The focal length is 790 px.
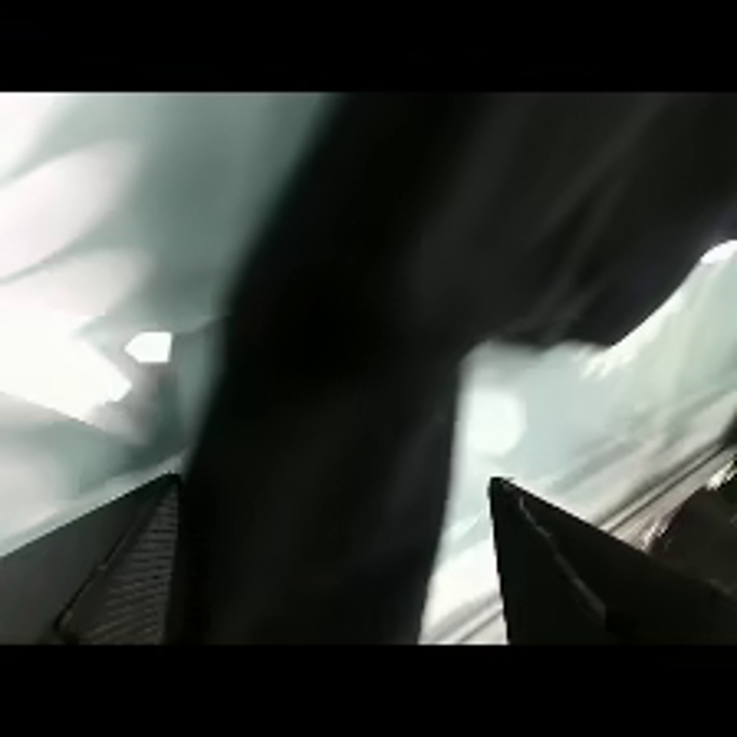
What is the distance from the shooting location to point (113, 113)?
123 mm

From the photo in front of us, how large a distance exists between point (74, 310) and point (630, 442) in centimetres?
30.2

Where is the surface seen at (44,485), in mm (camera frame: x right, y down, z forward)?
(-56, 20, 149)

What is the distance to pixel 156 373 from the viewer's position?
15.3 cm

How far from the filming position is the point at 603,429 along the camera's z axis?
0.339 meters

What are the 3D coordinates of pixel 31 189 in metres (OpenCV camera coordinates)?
(-0.047, -0.029, 0.120)

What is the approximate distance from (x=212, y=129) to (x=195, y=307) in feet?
0.109

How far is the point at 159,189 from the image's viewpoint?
0.134m

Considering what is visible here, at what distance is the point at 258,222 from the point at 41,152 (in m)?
0.044

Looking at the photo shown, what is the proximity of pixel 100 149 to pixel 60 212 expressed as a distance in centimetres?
1.2

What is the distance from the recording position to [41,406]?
0.139 meters

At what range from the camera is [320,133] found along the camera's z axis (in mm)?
148

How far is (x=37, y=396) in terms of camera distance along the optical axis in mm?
138

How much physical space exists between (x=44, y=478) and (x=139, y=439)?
0.77 inches

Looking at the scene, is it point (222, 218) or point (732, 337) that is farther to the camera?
point (732, 337)

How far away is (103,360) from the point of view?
0.143 meters

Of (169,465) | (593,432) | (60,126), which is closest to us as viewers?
(60,126)

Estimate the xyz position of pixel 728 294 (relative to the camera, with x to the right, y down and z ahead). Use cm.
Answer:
(17.8, -4.0, 36.6)

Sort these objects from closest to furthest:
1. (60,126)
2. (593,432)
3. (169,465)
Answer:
(60,126) < (169,465) < (593,432)

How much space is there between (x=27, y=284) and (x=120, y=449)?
0.042m

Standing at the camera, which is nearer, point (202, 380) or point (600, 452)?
point (202, 380)

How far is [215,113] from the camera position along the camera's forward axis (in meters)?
0.135
